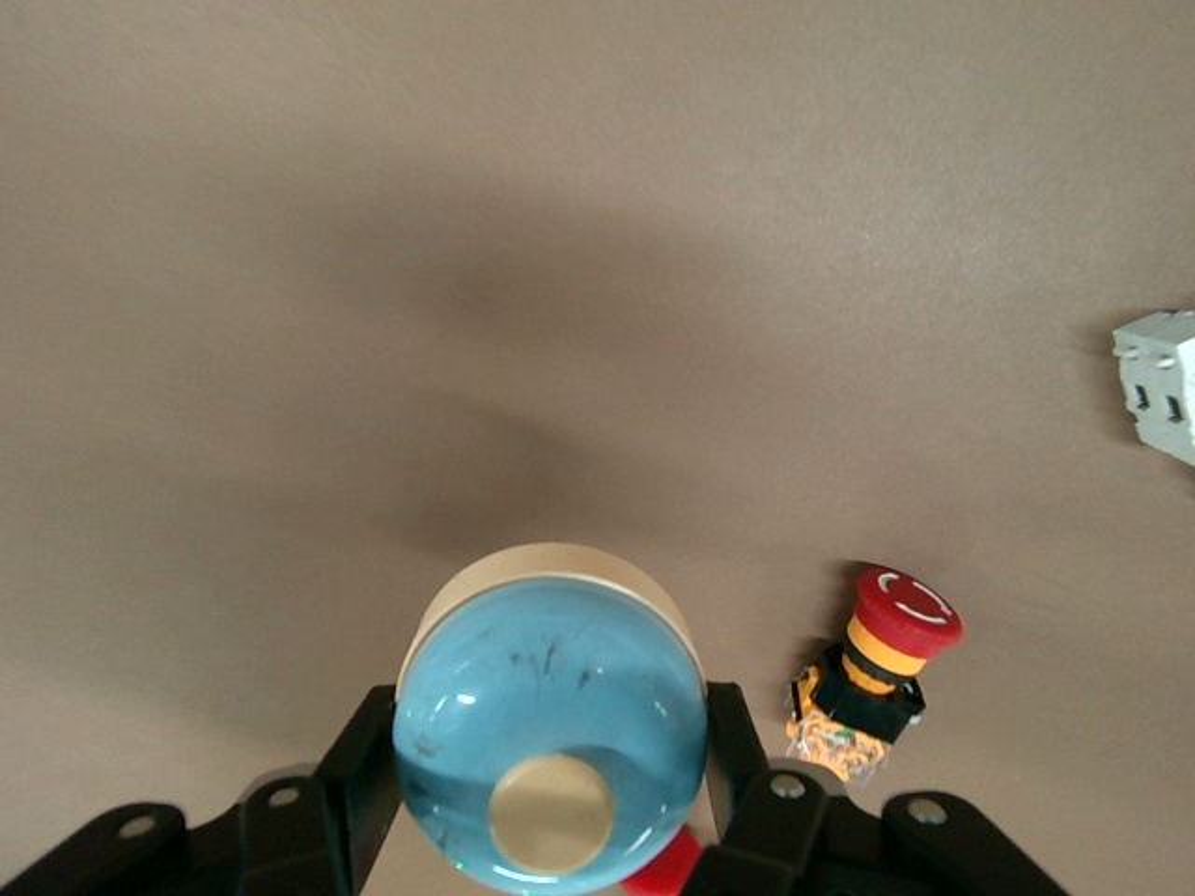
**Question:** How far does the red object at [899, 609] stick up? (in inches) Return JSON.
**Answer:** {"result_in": 1.2}

